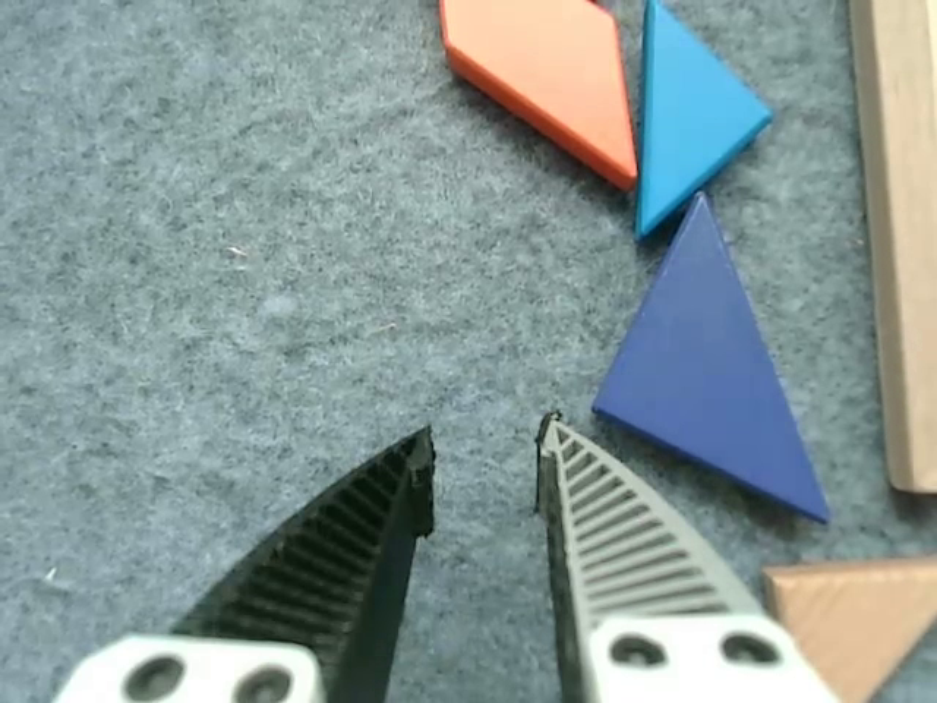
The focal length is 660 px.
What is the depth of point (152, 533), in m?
0.15
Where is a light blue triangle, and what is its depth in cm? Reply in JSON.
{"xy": [691, 116], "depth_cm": 12.9}
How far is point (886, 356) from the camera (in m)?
0.13
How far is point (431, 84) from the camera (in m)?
0.15
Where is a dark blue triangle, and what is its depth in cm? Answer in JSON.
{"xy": [709, 372], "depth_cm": 12.4}
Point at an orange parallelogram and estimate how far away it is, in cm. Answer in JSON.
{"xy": [545, 66], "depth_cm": 13.3}
